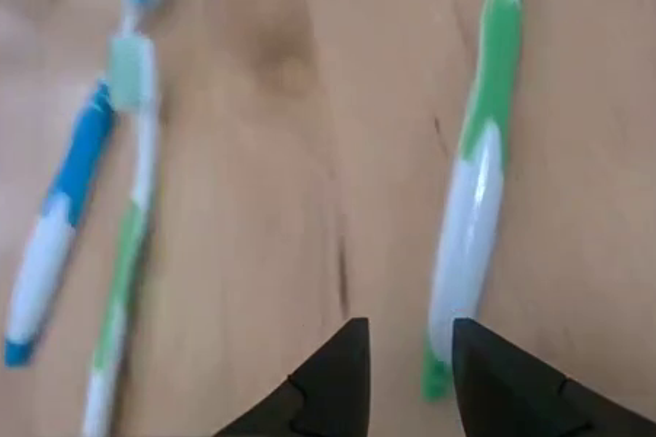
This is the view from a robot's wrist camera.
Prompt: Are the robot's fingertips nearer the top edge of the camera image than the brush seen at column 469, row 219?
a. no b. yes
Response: a

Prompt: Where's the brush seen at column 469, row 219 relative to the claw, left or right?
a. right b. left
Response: a

